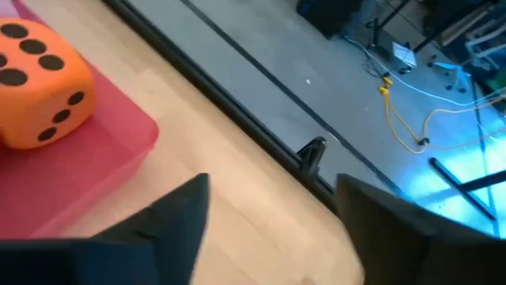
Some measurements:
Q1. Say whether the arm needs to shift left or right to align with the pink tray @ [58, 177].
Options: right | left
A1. left

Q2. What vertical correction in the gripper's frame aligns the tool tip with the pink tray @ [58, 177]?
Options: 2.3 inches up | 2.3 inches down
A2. 2.3 inches down

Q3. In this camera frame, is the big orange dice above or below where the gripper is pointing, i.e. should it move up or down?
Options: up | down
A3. up

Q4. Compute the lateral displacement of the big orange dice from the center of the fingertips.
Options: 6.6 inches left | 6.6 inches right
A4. 6.6 inches left

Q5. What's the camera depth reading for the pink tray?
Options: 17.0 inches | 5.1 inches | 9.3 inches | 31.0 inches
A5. 9.3 inches

